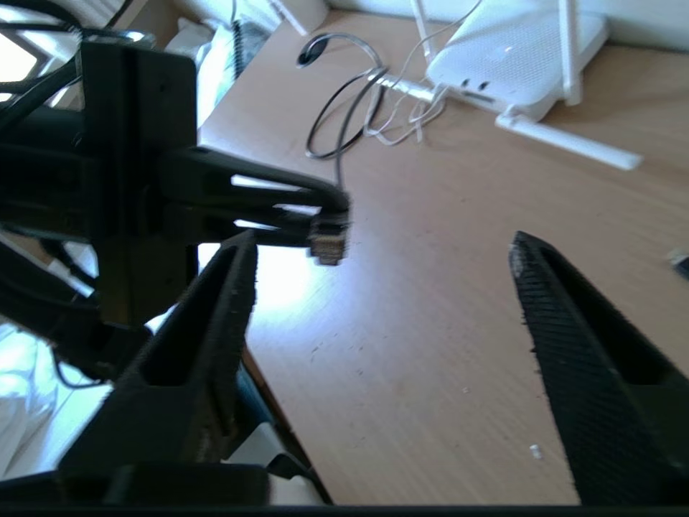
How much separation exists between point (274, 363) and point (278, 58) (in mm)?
777

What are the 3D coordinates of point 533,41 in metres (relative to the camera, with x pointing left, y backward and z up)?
(-0.209, -0.506, 0.239)

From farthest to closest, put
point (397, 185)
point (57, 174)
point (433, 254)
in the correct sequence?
point (397, 185), point (433, 254), point (57, 174)

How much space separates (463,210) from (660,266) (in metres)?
0.204

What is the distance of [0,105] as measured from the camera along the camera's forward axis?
0.184 metres

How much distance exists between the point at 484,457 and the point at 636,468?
0.353 m

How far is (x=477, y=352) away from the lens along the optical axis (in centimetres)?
43.2

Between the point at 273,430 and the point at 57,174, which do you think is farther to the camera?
the point at 273,430

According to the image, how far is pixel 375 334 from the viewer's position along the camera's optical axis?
1.716 ft

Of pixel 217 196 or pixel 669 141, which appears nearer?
pixel 217 196

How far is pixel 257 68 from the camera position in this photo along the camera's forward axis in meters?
1.144

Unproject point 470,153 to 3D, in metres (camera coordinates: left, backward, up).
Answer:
(-0.150, -0.549, 0.125)

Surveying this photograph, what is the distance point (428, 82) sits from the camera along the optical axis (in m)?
0.665

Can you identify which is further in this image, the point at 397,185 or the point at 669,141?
the point at 397,185

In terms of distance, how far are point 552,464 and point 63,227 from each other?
14.27 inches

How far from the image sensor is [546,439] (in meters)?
0.362

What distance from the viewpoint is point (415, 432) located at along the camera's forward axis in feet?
1.426

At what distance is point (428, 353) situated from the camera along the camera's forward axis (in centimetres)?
46.7

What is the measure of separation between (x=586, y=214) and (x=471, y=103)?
233mm

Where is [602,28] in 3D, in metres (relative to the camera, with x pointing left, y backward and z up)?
(-0.270, -0.478, 0.241)

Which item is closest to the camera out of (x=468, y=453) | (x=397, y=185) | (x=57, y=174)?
(x=57, y=174)

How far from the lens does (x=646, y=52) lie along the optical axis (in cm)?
45.5

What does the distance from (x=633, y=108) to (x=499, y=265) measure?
197mm
